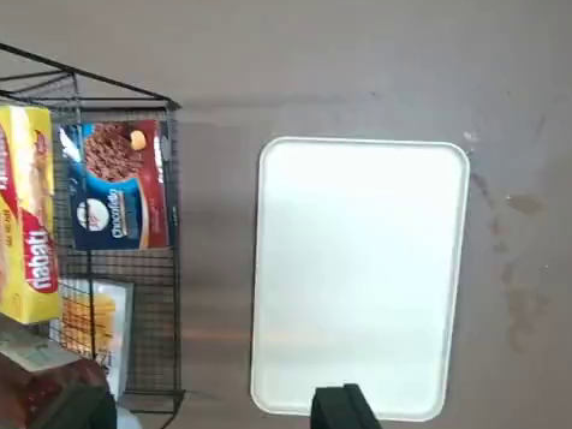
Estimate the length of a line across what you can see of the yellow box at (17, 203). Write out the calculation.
Physical span ≈ 19.4 cm
Opposite edges: (12, 105), (24, 323)
Apparent span = √((24 - 12)² + (323 - 105)²) = 218 px
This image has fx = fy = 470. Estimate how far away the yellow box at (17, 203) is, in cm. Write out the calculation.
Distance = focal length × physical span / apparent span = 470 × 19.4 / 218 = 41.8 cm
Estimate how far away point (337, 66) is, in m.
0.583
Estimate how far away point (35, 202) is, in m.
0.414
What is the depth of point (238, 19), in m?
0.580
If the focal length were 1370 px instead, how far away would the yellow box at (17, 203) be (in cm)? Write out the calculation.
Distance = focal length × physical span / apparent span = 1370 × 19.4 / 218 = 121.9 cm
